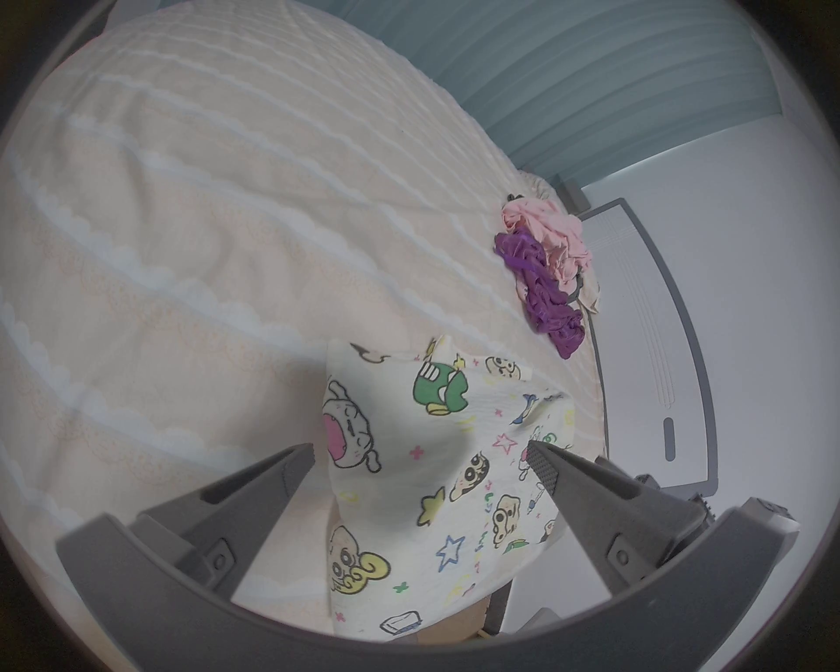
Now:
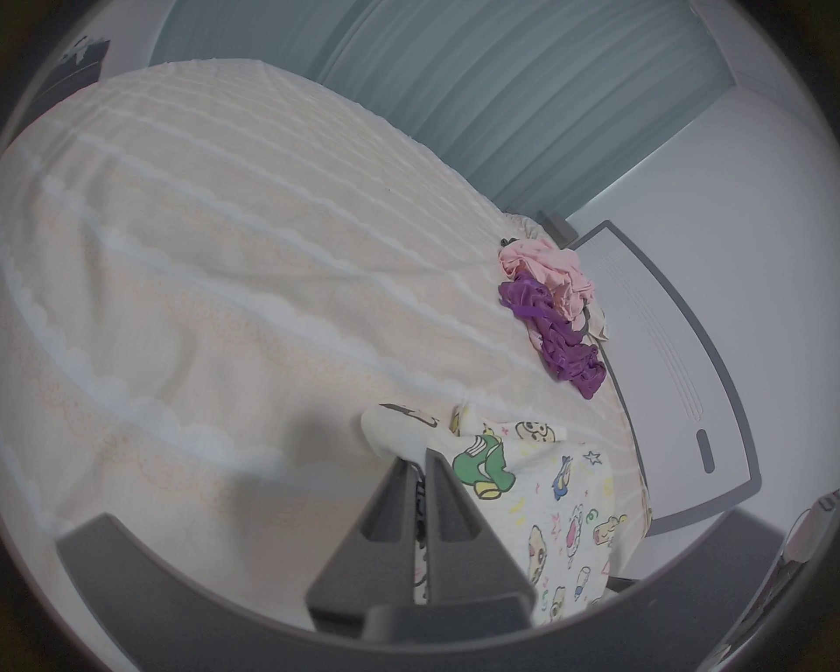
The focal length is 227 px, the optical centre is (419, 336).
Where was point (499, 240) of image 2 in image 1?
[506, 195]
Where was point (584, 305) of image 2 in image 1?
[578, 272]
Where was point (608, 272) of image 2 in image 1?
[612, 249]
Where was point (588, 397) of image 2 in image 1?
[565, 356]
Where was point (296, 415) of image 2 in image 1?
[309, 302]
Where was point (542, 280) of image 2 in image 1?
[540, 238]
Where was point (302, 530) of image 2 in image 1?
[304, 390]
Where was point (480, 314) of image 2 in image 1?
[471, 256]
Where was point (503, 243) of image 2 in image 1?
[509, 198]
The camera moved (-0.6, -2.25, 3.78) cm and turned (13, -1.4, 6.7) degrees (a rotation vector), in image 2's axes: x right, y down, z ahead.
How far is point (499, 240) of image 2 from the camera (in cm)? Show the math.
Same point in image 1: (506, 195)
Lens distortion: too large to triangulate
Estimated depth ≈ 59.2 cm
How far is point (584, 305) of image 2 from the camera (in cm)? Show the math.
Same point in image 1: (578, 272)
Lens distortion: too large to triangulate
Estimated depth ≈ 54.2 cm
